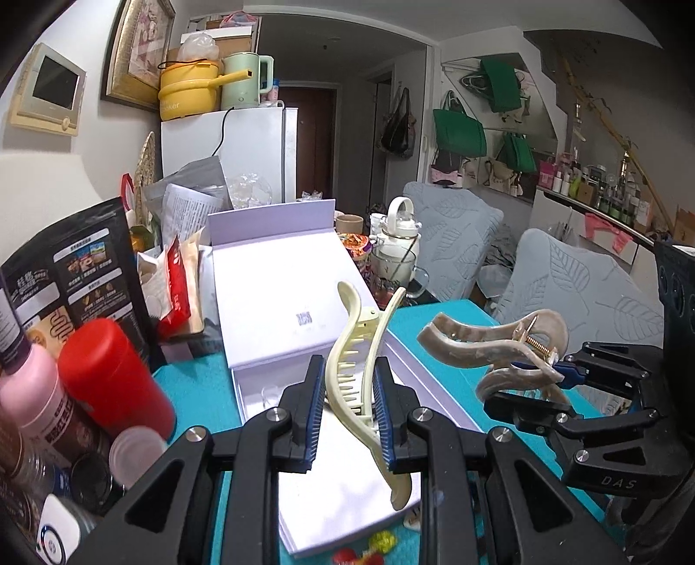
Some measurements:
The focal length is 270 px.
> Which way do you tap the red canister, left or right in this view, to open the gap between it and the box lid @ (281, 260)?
left
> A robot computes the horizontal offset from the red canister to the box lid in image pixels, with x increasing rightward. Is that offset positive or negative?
positive
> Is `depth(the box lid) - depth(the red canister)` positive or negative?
positive
